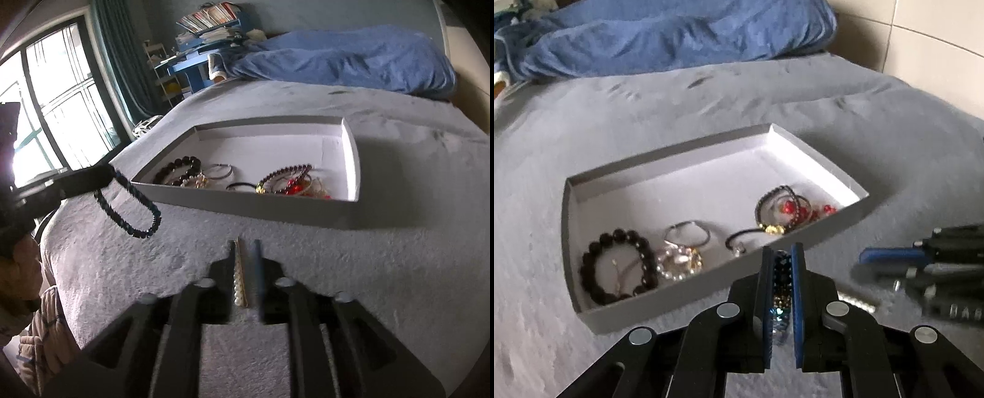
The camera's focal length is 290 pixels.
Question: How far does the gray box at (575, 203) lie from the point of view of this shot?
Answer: About 30.6 centimeters

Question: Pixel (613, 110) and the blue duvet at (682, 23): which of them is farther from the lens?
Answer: The blue duvet at (682, 23)

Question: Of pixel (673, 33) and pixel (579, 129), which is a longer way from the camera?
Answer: Pixel (673, 33)

